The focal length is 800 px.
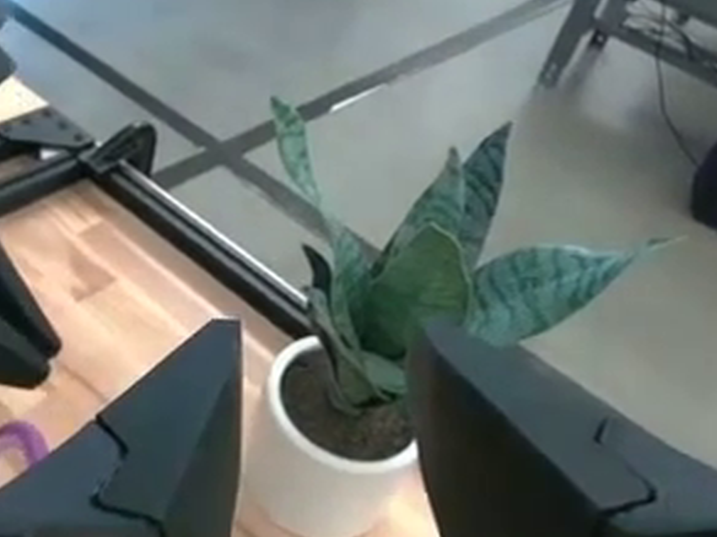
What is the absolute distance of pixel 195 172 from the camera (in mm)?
2080

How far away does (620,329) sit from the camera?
216.4cm

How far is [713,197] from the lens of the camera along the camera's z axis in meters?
2.654

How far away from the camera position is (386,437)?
0.454 meters

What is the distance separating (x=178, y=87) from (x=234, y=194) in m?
0.507

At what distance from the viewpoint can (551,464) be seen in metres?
0.069

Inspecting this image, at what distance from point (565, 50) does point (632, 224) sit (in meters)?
0.837

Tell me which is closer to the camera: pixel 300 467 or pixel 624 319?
pixel 300 467

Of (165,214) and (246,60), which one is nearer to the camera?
(165,214)

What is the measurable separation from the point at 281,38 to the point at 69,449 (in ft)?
9.251

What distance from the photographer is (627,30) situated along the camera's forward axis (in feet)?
9.892

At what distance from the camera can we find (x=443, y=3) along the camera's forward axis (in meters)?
3.346

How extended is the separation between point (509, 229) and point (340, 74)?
0.810m

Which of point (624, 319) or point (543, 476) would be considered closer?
point (543, 476)

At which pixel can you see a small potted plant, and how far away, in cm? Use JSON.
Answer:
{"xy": [342, 410], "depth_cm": 46.3}

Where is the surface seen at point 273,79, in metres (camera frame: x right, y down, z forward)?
(-0.277, -0.610, 2.534)

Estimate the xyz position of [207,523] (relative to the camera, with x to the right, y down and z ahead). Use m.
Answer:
(-0.015, 0.025, 0.077)

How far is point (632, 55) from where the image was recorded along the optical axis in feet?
11.459
